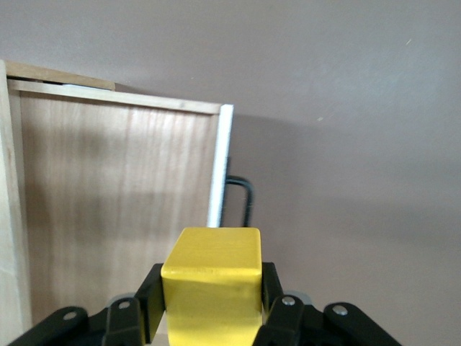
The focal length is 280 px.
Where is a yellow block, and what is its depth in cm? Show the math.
Position in the image: (212, 270)
Edge pixels: (163, 286), (260, 286)
Size in pixels = 260 − 163 = 97 px
Actual size ≈ 4.9 cm
Depth = focal length × actual size / size in pixels = 280 × 4.9 / 97 = 14.1 cm
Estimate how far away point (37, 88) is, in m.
0.288
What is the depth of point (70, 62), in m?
0.414
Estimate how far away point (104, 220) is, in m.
0.335
